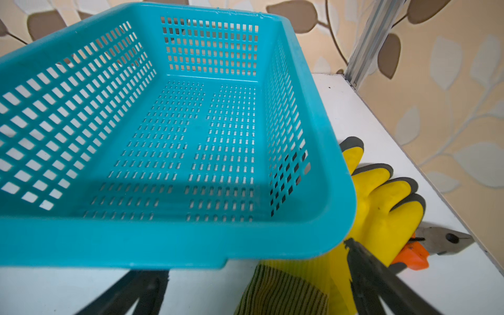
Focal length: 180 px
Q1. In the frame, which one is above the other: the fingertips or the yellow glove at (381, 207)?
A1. the yellow glove at (381, 207)

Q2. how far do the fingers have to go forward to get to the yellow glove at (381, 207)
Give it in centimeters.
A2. 7.4 centimeters

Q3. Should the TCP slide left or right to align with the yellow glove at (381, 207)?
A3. right

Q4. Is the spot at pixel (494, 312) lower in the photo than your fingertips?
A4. yes

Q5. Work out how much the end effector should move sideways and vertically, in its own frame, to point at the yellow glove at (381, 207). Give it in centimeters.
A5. 12.4 centimeters right / 3.5 centimeters down

